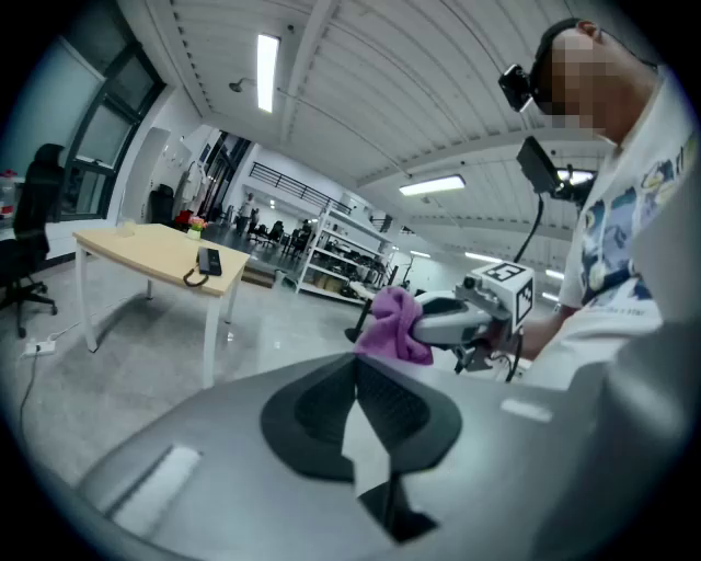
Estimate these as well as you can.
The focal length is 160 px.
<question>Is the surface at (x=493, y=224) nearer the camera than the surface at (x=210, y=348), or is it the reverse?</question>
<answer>The surface at (x=210, y=348)</answer>
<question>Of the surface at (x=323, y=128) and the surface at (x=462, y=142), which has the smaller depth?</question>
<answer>The surface at (x=462, y=142)</answer>
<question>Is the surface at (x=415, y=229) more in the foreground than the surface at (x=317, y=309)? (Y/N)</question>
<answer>N</answer>
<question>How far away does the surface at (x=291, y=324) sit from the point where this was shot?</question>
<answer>203 centimetres</answer>
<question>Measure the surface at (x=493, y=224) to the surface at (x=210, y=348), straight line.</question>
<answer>410 centimetres</answer>
